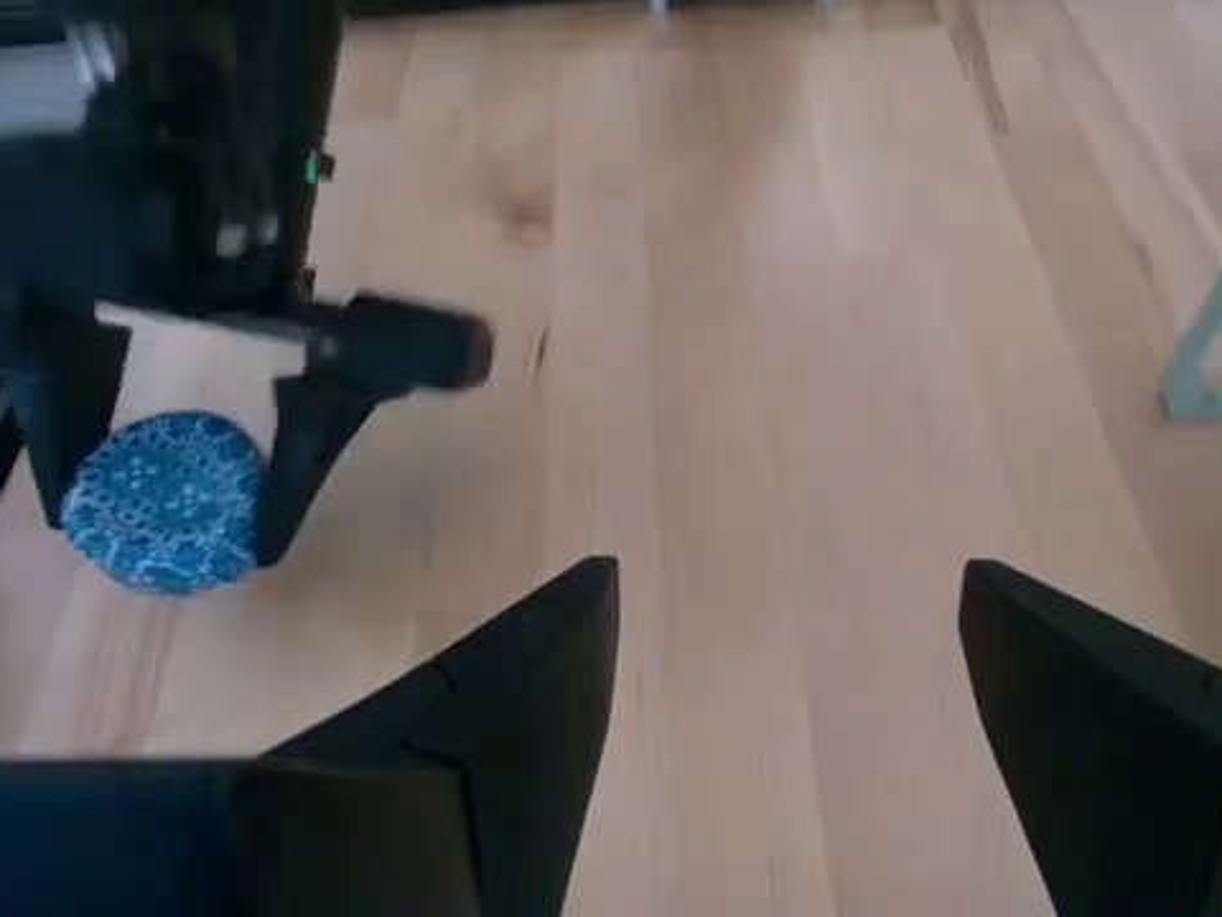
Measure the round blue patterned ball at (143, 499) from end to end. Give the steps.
Physical size ≈ 6.0 cm
Opposite edges: (69, 491), (254, 511)
Apparent size = sqrt((254 - 69)^2 + (511 - 491)^2) = 186 px
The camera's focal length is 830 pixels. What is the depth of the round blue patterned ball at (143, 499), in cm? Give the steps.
Depth = focal length * physical size / apparent size = 830 * 6.0 / 186 = 26.8 cm
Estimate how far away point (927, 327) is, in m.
0.377
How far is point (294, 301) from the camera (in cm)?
25.4
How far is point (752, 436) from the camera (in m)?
0.349
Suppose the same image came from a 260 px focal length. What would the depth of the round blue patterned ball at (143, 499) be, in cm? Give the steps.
Depth = focal length * physical size / apparent size = 260 * 6.0 / 186 = 8.4 cm
